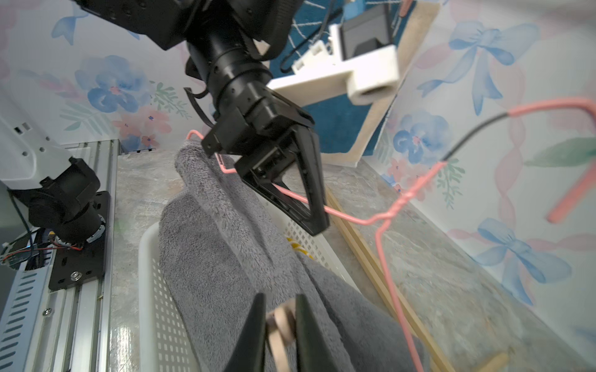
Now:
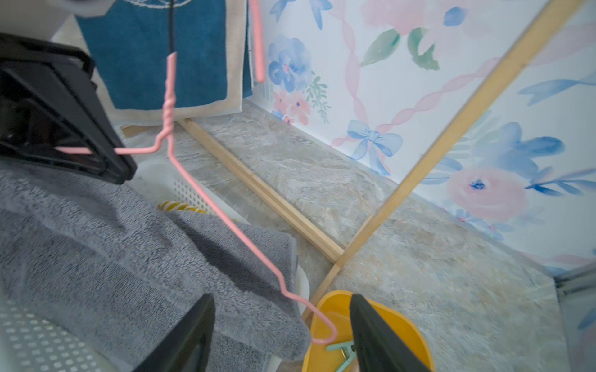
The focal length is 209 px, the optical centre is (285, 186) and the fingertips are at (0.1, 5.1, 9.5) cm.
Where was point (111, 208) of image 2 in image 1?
[259, 232]
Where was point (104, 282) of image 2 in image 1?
[233, 296]
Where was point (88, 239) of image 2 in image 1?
[248, 260]
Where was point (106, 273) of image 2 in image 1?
[235, 288]
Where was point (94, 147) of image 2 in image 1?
[312, 199]
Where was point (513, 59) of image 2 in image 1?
out of view
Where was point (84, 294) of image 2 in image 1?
[215, 298]
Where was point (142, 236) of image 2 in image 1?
[285, 277]
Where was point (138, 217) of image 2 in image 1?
[283, 254]
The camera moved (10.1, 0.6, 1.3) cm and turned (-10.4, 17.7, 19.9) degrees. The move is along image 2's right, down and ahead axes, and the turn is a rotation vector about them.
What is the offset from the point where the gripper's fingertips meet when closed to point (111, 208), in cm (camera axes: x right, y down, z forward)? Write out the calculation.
Match in image 1: (259, 232)
Lens distortion: small
With the camera's turn undone = (259, 232) rotated by (10.4, -17.7, -19.9) degrees = (204, 214)
Parallax in x = 204 - 111 = 93 px
Pixels from centre = 204 - 285 = -81 px
Depth = (focal length * move right - pixels from centre * move ahead) / parallax = (209 * 10.1 - (-81) * 1.3) / 93 = (2110.9 - (-105.3)) / 93 = 2216.2 / 93 = 23.8 cm
Right of the camera = (x - centre x) * depth / focal length = (111 - 285) * 23.8 / 209 = -19.8 cm
Down from the camera = (y - centre y) * depth / focal length = (208 - 186) * 23.8 / 209 = 2.5 cm
Offset = (right, down, depth) - fingertips = (-19.8, 2.5, 23.8) - (0.1, 5.1, 9.5) = (-19.9, -2.6, 14.3) cm
If I closed now, would that point be between the fingertips? no
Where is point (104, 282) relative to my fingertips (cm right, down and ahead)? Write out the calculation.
Match in image 1: (233, 296)
Lens distortion: small
With the camera's turn undone = (233, 296) rotated by (10.4, -17.7, -19.9) degrees = (203, 282)
Parallax in x = 203 - 104 = 99 px
Pixels from centre = 203 - 285 = -82 px
Depth = (focal length * move right - pixels from centre * move ahead) / parallax = (209 * 10.1 - (-82) * 1.3) / 99 = (2110.9 - (-106.6)) / 99 = 2217.5 / 99 = 22.4 cm
Right of the camera: about -19.4 cm
Down from the camera: about 9.7 cm
Offset = (right, down, depth) - fingertips = (-19.4, 9.7, 22.4) - (0.1, 5.1, 9.5) = (-19.5, 4.6, 12.9) cm
If I closed now, would that point be between the fingertips? no
